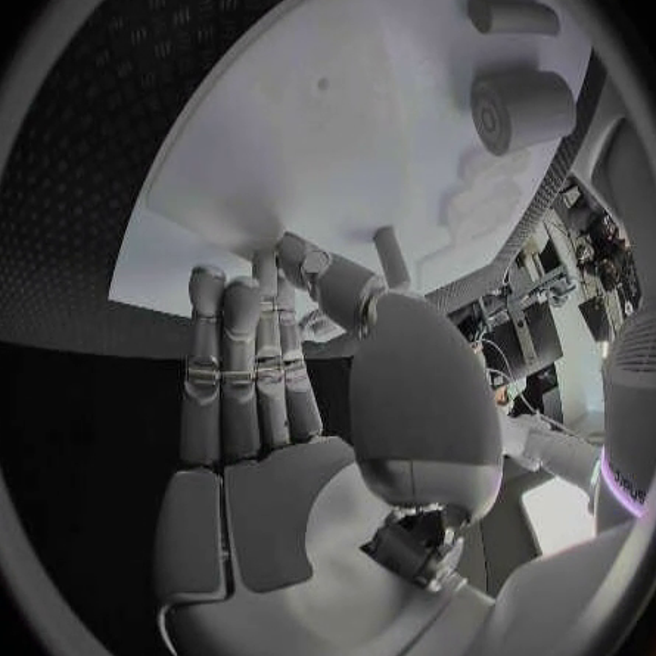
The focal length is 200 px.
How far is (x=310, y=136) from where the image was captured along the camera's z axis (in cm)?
6.9

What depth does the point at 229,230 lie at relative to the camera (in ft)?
0.31

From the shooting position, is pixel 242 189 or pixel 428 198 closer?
pixel 242 189

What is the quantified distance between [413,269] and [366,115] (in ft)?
0.60

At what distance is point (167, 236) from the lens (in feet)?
0.29

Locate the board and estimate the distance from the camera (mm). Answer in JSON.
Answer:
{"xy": [316, 121], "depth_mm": 64}

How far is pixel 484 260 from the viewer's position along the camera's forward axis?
27.5 cm

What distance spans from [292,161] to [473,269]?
1.196ft

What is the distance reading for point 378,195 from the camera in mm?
109

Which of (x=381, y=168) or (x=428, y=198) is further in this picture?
(x=428, y=198)

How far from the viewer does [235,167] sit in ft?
0.22

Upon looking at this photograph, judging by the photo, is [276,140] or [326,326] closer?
[276,140]

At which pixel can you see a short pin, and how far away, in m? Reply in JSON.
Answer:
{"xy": [394, 251], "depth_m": 0.126}

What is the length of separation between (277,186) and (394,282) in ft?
0.28

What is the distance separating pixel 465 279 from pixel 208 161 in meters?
0.44

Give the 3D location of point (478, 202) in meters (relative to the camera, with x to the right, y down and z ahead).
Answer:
(0.138, -0.091, 0.136)

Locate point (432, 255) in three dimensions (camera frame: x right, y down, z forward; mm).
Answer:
(125, -69, 210)

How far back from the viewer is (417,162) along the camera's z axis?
9.6cm

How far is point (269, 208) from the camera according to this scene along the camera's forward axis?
0.09m
